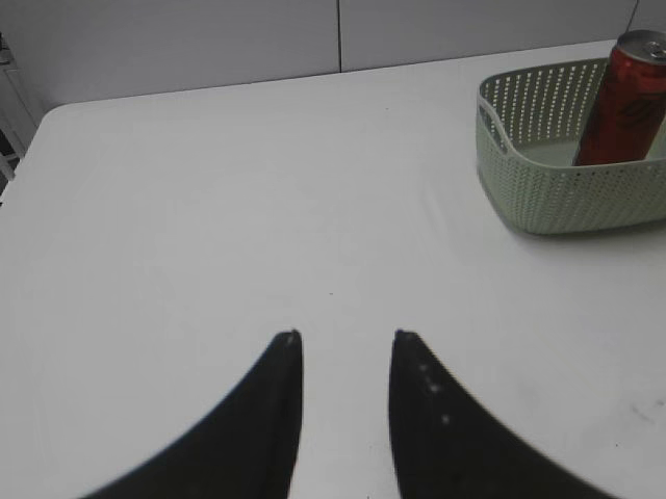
**Question:** What distance separates the spot at (x=120, y=90) from the camera? Measure in meters. Tell me briefly.
**Answer:** The depth is 0.659 m.

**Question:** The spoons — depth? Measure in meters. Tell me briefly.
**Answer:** No spoons in view, so I can't say.

**Question:** How much distance separates the camera from the basket? Measure in meters. Tell me briefly.
**Answer:** Looks like 0.399 m.

